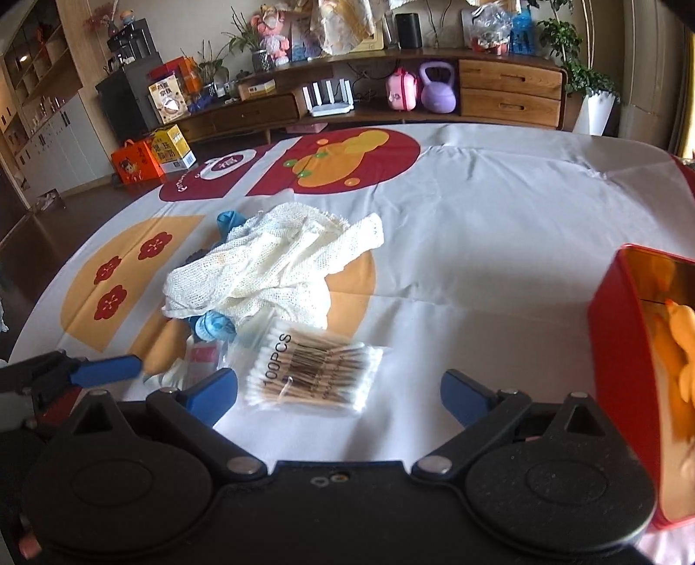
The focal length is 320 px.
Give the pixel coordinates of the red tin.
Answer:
(621, 348)

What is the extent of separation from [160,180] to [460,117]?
1921 mm

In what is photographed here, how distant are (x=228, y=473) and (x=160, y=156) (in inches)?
94.60

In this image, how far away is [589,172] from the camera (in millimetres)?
324

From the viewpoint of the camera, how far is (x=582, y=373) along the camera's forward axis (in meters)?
0.173

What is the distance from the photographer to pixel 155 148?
179.9 centimetres

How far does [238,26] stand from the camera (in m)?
1.421

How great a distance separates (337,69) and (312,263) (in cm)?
175.5

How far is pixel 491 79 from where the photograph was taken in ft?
3.653

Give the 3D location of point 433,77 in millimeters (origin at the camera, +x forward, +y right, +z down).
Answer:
(1273, 446, -1067)

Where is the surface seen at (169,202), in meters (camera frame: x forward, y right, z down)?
(0.462, -0.283, -0.152)

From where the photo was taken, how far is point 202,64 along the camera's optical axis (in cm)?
166.0

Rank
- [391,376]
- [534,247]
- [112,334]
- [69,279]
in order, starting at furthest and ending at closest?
[69,279] → [112,334] → [534,247] → [391,376]

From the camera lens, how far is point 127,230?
437mm

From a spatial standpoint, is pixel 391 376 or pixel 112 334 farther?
pixel 112 334

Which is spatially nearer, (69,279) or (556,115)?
(69,279)

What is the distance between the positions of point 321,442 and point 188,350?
12.3 cm

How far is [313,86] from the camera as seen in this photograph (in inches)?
59.89

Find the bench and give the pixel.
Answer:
(500,244)
